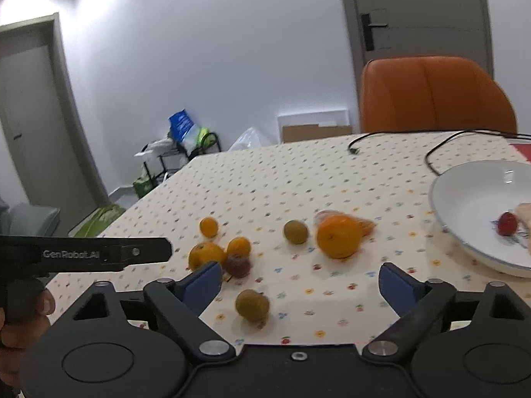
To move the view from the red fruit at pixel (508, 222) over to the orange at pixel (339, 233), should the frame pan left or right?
Left
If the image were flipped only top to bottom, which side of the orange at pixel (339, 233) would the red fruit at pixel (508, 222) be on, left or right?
Right
